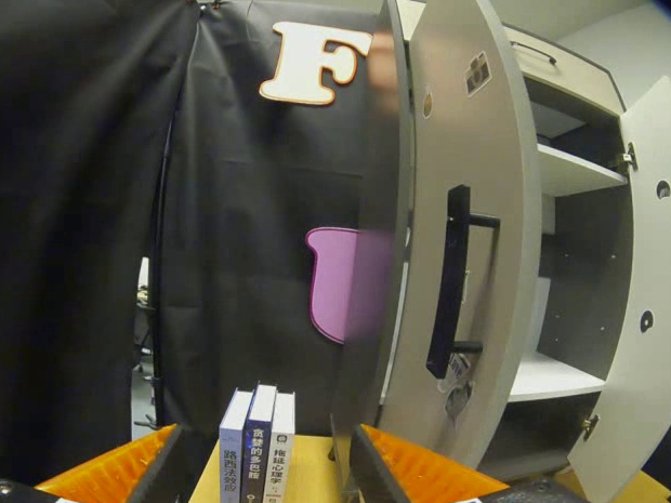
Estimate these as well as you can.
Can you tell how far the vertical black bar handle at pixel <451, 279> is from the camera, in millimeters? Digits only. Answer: 194
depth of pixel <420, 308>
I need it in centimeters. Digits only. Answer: 34.6
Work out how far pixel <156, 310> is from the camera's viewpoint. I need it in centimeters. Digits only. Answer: 60.5
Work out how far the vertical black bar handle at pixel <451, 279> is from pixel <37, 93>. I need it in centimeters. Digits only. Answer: 57.2
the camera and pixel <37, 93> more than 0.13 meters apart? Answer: yes
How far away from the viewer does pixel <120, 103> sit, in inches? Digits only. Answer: 18.3
